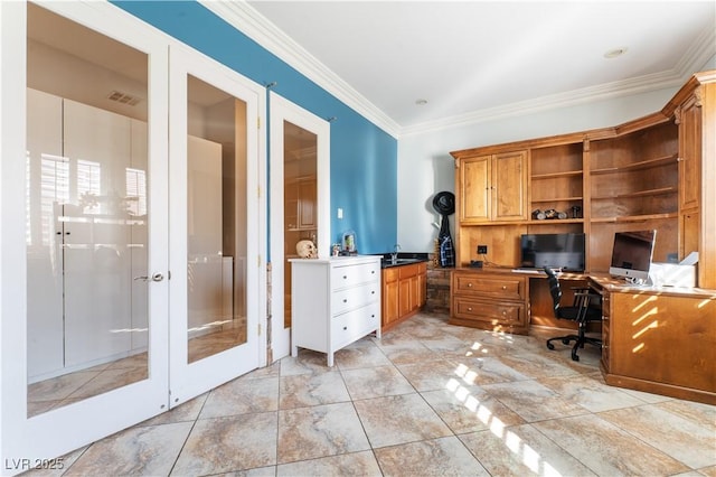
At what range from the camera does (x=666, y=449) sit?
161cm

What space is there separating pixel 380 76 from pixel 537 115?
2.35 m

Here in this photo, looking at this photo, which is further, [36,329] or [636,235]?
[636,235]

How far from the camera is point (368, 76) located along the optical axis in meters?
3.53

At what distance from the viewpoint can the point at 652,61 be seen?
3.21m

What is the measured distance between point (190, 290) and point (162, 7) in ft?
6.28

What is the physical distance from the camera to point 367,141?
434 cm

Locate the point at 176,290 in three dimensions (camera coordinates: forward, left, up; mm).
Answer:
(2033, 1233, -353)

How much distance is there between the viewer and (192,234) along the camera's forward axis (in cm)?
222

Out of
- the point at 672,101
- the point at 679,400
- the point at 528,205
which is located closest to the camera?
the point at 679,400

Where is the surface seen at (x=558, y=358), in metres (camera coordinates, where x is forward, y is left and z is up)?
(2.88, -1.93, -1.15)

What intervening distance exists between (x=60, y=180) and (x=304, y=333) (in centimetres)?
214

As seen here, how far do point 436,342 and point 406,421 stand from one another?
5.10 feet

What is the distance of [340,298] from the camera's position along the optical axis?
284 cm

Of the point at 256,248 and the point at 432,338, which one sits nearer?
the point at 256,248

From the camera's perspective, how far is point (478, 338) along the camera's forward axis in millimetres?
3434

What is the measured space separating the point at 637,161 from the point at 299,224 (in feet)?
13.3

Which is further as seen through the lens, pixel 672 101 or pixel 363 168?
pixel 363 168

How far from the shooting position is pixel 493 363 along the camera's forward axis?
9.01ft

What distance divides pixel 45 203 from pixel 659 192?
212 inches

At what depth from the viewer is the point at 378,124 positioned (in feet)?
15.1

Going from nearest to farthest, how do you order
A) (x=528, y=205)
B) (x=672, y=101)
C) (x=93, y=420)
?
(x=93, y=420), (x=672, y=101), (x=528, y=205)

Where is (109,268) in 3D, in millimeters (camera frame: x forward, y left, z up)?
(2342, 1944, -232)
